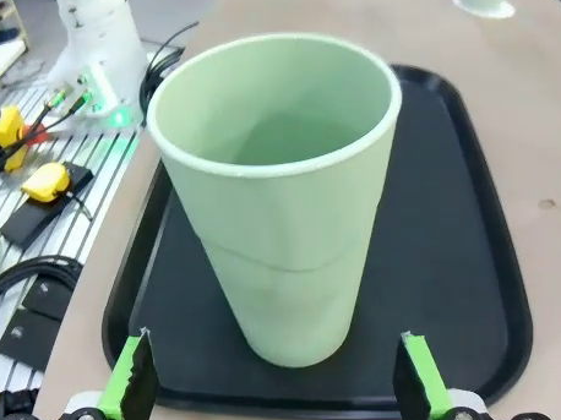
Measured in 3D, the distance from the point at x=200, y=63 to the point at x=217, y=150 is 0.041 m.
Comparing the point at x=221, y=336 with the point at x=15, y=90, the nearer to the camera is the point at x=221, y=336.
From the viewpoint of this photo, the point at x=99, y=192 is 0.573 m away.
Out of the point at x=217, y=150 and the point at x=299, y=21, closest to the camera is the point at x=217, y=150.
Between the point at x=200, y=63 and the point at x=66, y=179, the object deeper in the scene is the point at x=66, y=179.
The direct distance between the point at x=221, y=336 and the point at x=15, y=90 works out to 0.857 m.
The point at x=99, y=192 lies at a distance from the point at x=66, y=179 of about 0.052 m.
